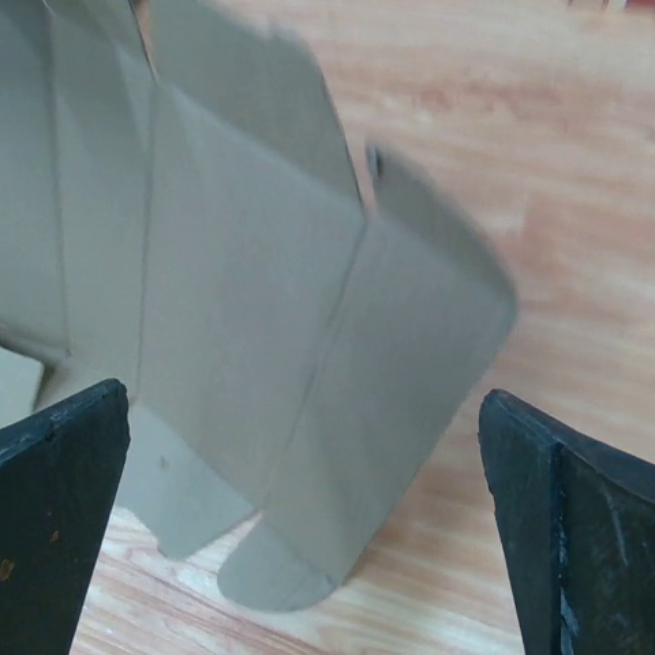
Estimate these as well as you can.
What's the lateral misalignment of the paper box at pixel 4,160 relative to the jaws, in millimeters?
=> left: 138 mm
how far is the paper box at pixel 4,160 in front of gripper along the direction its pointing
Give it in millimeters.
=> 140 mm
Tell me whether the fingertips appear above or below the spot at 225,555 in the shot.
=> above
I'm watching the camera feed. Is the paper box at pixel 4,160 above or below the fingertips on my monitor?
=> above
